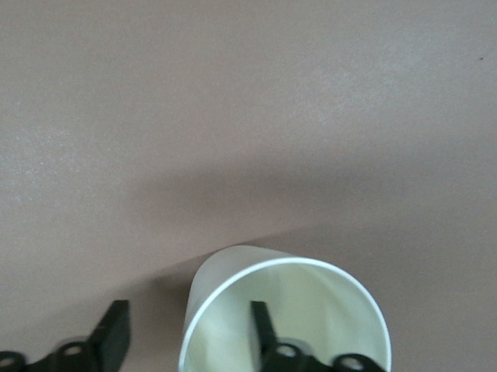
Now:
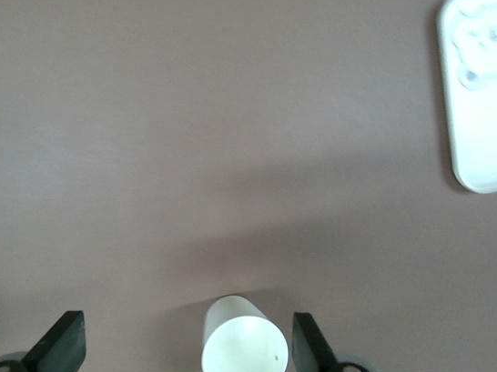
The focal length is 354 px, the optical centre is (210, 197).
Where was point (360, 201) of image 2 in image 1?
[455, 53]
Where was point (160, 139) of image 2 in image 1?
out of view
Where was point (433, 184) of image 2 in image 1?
out of view
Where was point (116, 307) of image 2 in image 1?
[10, 293]
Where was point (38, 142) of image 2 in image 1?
out of view
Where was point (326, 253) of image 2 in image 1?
[404, 154]
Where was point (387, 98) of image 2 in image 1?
out of view
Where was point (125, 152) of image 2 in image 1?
out of view
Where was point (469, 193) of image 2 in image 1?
out of view
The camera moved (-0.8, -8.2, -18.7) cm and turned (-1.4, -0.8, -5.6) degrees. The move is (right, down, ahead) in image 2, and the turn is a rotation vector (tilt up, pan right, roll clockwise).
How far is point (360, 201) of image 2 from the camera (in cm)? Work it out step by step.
Match in image 1: (455, 53)
Lens distortion: small
With the camera's turn undone = (455, 53) rotated by (1.4, 0.8, 5.6) degrees = (478, 67)
Disparity in y = 67 - 201 = -134 px
Pixels from centre = 67 - 197 = -130 px
Depth = (focal length * move down - pixels from centre * move ahead) / disparity = (354 * (-8.2) - (-130) * (-18.7)) / (-134) = (-2902.8 - 2431) / (-134) = -5333.8 / (-134) = 39.8 cm
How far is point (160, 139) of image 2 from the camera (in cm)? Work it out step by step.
Match in image 1: out of view, so can't triangulate
Depth ≈ 36.9 cm
